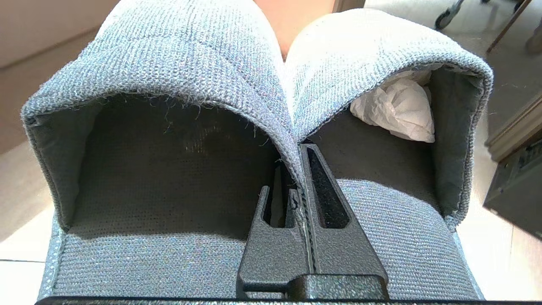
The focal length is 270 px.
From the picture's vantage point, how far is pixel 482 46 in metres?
1.435

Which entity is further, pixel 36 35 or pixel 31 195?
pixel 36 35

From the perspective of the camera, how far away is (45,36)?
109.2 centimetres

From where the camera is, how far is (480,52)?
4.551 feet

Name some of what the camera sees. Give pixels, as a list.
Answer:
- slippers (182,55)

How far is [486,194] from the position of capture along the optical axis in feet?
2.903

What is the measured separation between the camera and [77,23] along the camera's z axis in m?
1.165

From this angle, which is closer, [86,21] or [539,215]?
[539,215]

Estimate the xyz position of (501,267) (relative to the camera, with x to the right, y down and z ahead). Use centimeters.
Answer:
(62.8, 31.4, 72.8)

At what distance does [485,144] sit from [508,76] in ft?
1.691

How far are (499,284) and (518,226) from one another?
238 millimetres

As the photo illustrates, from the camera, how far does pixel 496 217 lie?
32.97 inches

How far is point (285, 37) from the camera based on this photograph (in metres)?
1.139

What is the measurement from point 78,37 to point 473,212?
1.653 metres

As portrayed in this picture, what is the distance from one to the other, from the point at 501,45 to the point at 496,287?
1.312m

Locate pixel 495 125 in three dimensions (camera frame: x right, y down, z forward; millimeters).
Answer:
(892, -107, 1067)

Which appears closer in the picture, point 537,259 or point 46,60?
point 537,259

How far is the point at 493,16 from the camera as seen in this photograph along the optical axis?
1.659m
